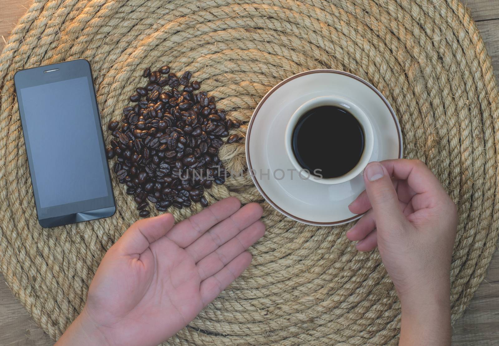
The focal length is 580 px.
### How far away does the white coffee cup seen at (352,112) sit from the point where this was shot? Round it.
49 centimetres

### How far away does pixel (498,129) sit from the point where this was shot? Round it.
56 centimetres

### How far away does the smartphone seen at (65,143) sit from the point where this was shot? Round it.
55 centimetres

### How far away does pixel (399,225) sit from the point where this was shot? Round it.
48 centimetres

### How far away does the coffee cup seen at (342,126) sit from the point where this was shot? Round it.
50 centimetres

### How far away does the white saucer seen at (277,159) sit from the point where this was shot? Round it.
52 centimetres

